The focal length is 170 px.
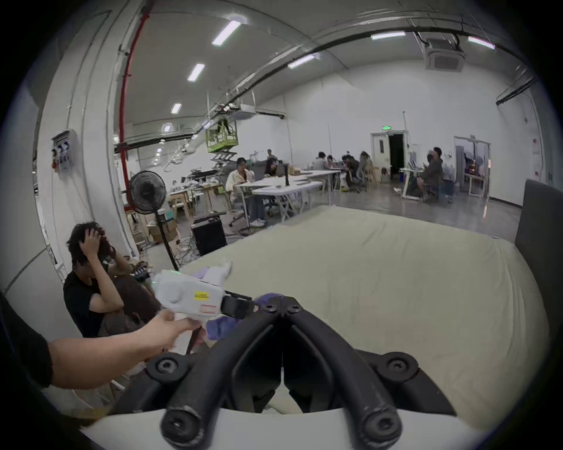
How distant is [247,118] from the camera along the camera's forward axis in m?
6.123

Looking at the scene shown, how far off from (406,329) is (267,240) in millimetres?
890

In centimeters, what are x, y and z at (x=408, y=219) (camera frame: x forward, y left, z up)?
(107.7, -101.4, 4.2)

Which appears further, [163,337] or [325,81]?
[325,81]

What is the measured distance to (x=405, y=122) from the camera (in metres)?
4.263

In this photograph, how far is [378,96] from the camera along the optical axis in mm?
4537

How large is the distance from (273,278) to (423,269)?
2.276 ft

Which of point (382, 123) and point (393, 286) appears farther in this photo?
point (382, 123)

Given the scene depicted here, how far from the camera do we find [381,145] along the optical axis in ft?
17.785

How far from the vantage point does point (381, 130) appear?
5135mm

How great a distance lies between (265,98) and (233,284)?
10756mm

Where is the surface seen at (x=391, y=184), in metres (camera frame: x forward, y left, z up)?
(5.338, -4.159, 1.550)

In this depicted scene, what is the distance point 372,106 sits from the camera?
4.924 m

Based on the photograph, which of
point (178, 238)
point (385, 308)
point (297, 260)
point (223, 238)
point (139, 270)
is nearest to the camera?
point (385, 308)

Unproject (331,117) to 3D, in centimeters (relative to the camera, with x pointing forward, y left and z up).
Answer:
(635.2, -229.2, 493.3)

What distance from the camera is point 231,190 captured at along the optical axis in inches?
100.68

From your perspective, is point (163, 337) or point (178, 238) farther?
point (178, 238)

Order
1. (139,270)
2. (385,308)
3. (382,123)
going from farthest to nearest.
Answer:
(382,123) > (139,270) > (385,308)

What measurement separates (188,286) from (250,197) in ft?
8.269

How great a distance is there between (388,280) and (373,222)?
2.154 feet

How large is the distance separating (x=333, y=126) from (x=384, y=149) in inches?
98.68

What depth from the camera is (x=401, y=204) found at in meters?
3.099

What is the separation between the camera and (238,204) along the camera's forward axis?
108.78 inches
